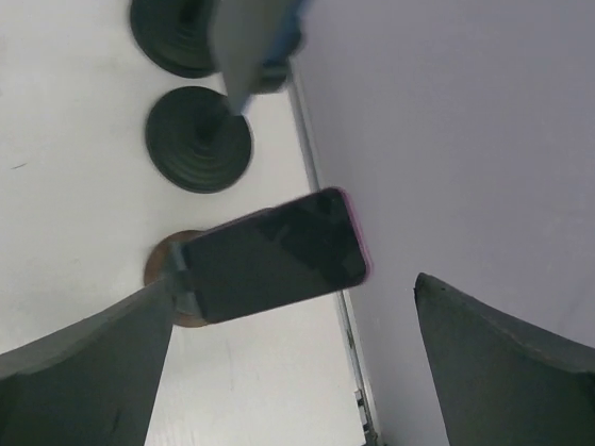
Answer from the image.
Q: Checking: how far is the surface at (284, 353) from my camera right now (m)?
A: 0.435 m
Q: How far back from the lens is the surface at (427, 161) (m)?
A: 0.409 m
Q: Estimate, in the real 3D scene, the distance from the surface at (427, 161) to the surface at (301, 323). [m]
A: 0.214 m
Q: How far away does the surface at (525, 325) sit from the point where this was shot (m)?
A: 0.095 m
